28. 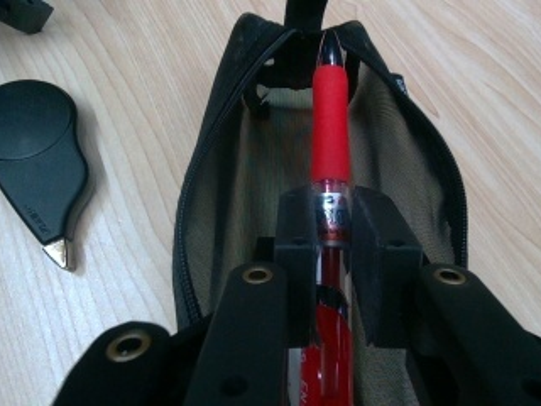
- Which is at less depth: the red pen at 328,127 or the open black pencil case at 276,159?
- the red pen
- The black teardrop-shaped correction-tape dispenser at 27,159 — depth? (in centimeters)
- 18.1cm
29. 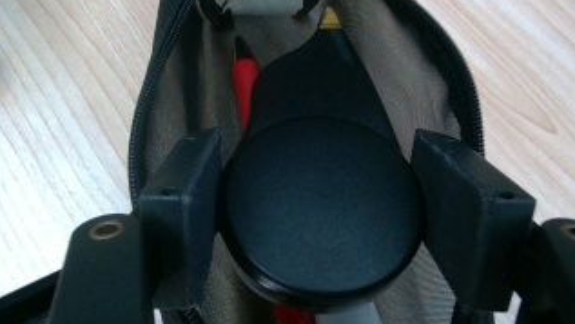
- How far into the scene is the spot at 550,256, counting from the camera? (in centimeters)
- 6.3cm
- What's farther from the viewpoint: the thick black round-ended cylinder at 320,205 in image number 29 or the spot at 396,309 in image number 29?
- the spot at 396,309 in image number 29
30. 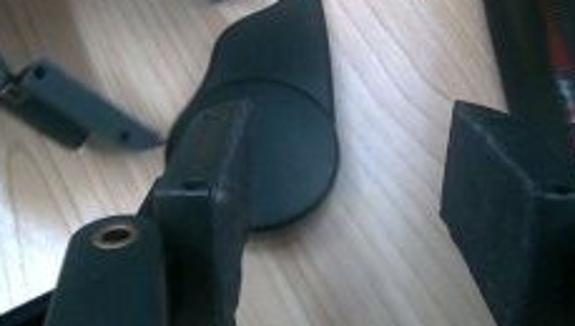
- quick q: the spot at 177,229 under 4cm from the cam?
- no
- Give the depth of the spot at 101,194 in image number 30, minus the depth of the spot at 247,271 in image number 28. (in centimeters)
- 8.6cm
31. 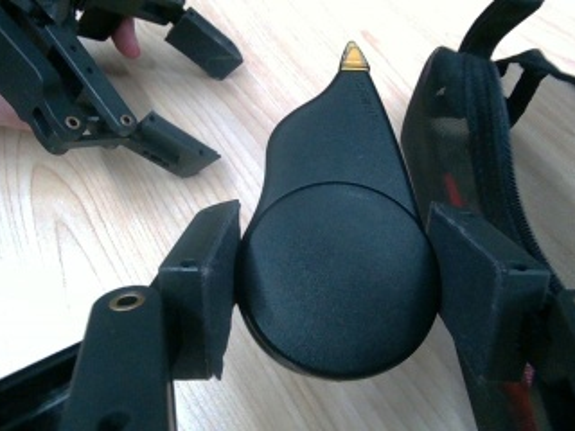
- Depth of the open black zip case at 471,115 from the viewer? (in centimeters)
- 13.9cm
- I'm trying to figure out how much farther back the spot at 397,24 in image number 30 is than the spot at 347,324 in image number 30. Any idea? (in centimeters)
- 4.1cm
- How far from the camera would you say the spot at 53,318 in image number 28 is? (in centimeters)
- 16.5cm
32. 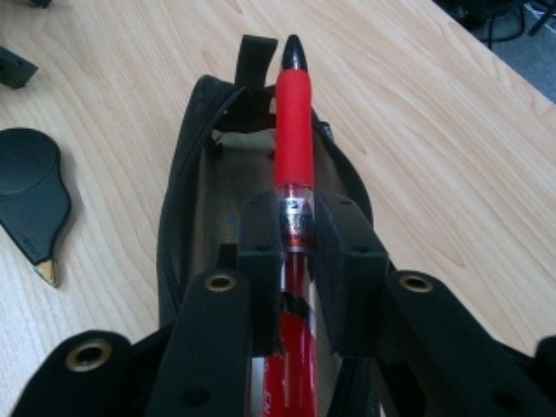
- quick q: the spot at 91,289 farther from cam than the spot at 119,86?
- no
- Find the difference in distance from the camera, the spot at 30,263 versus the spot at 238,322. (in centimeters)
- 13.5cm
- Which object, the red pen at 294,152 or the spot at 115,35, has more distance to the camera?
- the spot at 115,35
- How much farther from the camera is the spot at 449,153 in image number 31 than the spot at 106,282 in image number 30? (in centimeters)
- 8.1cm
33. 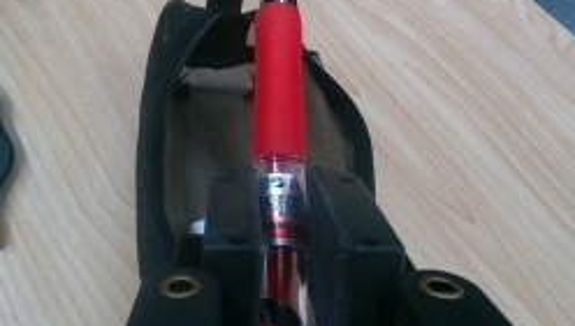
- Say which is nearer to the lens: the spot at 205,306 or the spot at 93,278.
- the spot at 205,306
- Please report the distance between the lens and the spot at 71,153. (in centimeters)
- 24.5cm
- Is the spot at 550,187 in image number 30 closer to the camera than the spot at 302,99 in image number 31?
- yes
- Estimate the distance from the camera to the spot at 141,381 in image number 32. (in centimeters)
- 6.2cm
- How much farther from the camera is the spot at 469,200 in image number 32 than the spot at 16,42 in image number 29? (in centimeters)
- 8.4cm
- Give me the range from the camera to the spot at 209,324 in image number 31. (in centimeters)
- 6.9cm
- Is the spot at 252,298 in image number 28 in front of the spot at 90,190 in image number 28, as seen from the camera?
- yes
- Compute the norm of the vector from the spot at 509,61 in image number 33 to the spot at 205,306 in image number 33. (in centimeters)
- 34.9cm
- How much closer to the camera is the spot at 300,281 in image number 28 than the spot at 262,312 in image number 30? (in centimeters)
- 6.9cm
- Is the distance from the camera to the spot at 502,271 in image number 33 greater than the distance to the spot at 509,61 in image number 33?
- no
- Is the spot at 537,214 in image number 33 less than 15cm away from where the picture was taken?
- no
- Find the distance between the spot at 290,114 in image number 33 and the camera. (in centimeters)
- 12.7cm
